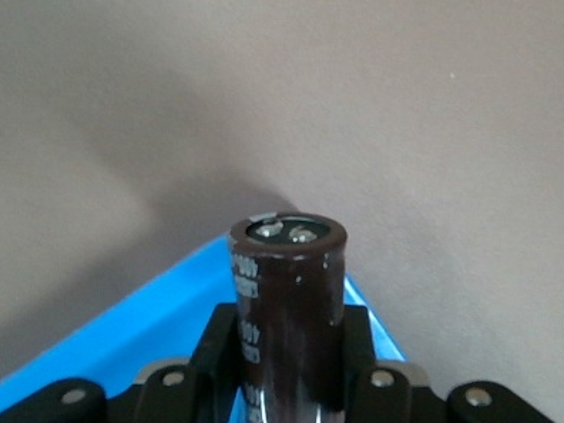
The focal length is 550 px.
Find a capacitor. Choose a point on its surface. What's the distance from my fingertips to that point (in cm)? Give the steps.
Where the fingertips would meet: at (290, 355), depth: about 16.4 cm
Capacitor: at (288, 346), depth: about 12.9 cm
Ahead = object depth - fingertip depth = 12.9 - 16.4 = -3.5 cm
Right of the fingertips: about 0.2 cm
Down from the fingertips: about -1.6 cm
Distance = sqrt(ahead^2 + right^2 + down^2) = sqrt((-3.5)^2 + 0.2^2 + (-1.6)^2) = 3.9 cm
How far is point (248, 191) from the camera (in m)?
0.242
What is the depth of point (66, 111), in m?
0.227
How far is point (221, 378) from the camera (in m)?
0.132
